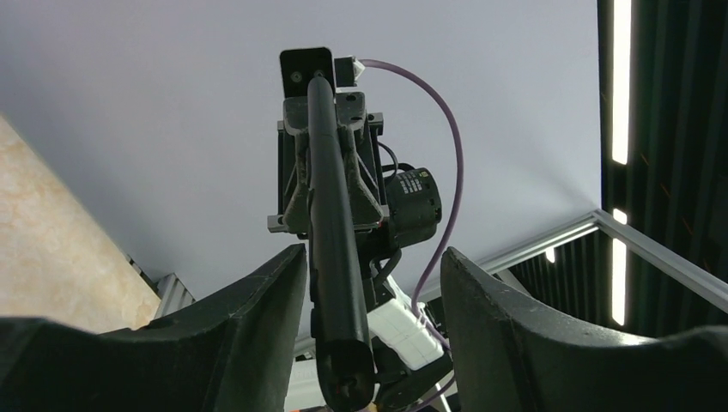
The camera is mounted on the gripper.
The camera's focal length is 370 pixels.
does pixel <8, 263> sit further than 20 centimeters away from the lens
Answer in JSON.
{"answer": true}
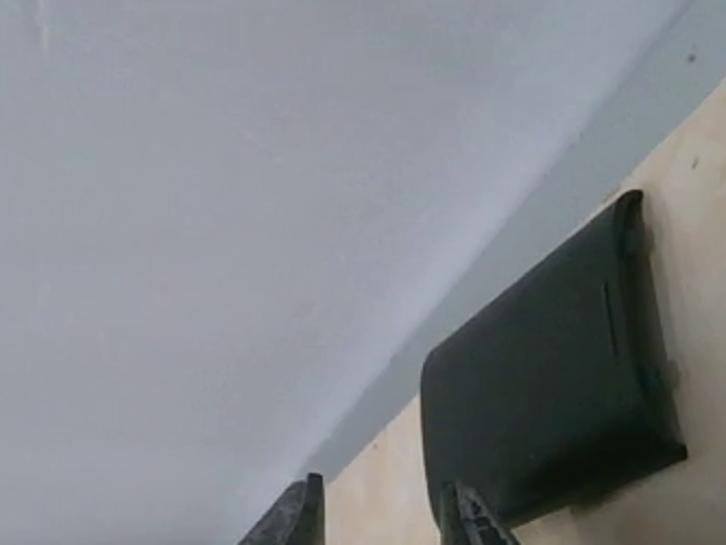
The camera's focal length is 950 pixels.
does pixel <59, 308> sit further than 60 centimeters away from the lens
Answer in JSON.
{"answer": false}
